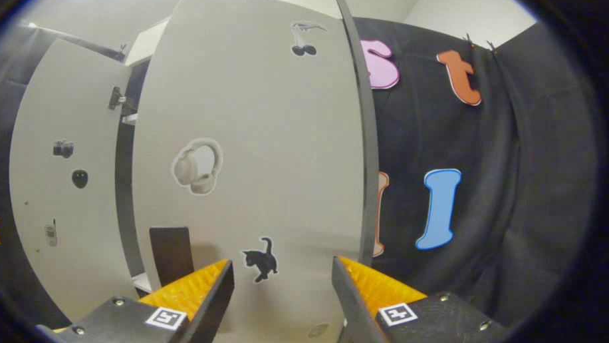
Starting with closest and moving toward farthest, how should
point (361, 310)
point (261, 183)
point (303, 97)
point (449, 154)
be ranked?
point (361, 310) < point (261, 183) < point (303, 97) < point (449, 154)

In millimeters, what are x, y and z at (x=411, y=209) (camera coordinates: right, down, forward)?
(350, 136, 621)

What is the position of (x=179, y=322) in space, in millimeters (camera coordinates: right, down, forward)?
(-51, 75, 58)

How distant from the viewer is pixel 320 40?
24.2 cm

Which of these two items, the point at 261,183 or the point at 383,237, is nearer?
the point at 261,183

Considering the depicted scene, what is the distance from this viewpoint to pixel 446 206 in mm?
612

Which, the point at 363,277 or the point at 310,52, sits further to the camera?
the point at 310,52

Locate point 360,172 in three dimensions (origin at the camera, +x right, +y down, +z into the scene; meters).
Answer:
(0.068, 0.001, 0.251)

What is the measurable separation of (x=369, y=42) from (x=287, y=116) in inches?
25.75

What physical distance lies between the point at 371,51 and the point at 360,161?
60.1cm

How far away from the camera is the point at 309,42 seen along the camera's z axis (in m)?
0.23

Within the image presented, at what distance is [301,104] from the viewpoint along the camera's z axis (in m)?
0.22

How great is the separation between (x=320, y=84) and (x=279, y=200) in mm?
158

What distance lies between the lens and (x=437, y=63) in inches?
23.38

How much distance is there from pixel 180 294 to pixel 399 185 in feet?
2.12

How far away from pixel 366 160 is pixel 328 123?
0.232 feet

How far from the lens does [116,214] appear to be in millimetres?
326

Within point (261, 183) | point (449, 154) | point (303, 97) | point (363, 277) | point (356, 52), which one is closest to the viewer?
point (363, 277)

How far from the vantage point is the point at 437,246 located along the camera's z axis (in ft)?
2.04

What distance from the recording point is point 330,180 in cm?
23.1

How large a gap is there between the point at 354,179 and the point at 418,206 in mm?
502

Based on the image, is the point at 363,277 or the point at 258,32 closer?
the point at 363,277

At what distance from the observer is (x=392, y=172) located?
2.027ft
